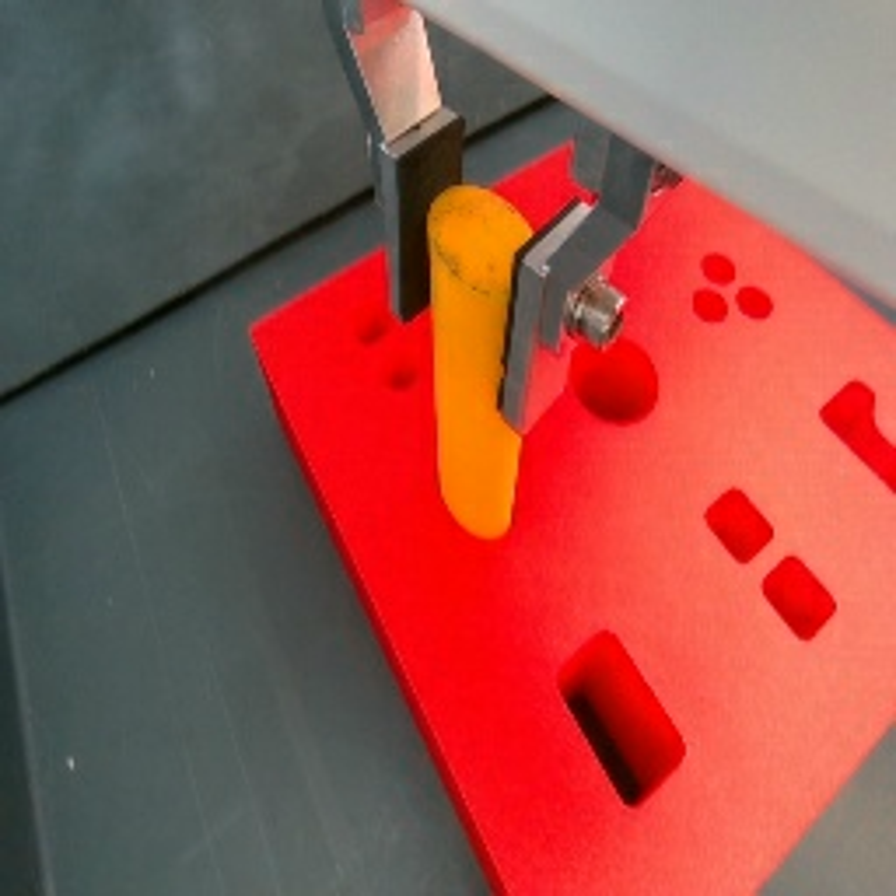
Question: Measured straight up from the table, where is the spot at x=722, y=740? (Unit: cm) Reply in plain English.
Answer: Its height is 4.9cm.

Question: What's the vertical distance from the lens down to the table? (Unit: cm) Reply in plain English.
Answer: It's 22.2cm up.

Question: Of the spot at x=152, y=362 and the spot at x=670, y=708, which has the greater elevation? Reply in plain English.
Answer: The spot at x=670, y=708 is higher.

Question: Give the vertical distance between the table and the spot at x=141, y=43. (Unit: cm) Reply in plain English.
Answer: Its height is 8.3cm.

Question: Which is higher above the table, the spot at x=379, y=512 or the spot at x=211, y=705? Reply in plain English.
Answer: The spot at x=379, y=512 is higher.

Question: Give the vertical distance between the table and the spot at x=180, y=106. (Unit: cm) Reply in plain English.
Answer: Its height is 6.2cm.

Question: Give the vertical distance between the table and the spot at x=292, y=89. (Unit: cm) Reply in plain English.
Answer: It's 5.2cm up.

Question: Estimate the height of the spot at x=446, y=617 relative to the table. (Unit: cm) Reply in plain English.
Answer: Its height is 4.9cm.

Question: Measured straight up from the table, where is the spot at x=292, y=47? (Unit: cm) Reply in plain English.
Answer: Its height is 6.5cm.

